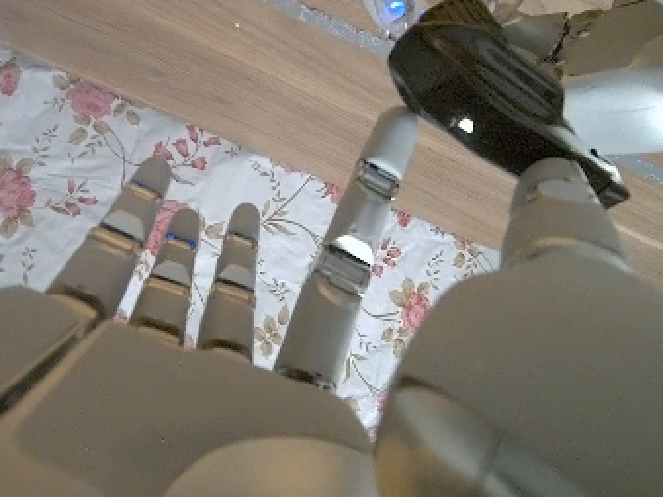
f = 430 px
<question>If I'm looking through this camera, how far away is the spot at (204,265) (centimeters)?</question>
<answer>57.8 centimeters.</answer>
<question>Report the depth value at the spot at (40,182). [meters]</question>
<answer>0.518 meters.</answer>
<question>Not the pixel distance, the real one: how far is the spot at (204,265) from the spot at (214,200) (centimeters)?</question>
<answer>8.5 centimeters.</answer>
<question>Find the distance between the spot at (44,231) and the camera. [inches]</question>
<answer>20.1 inches.</answer>
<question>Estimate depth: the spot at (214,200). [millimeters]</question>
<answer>593 millimeters.</answer>
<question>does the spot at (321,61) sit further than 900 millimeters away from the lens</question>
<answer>Nope.</answer>
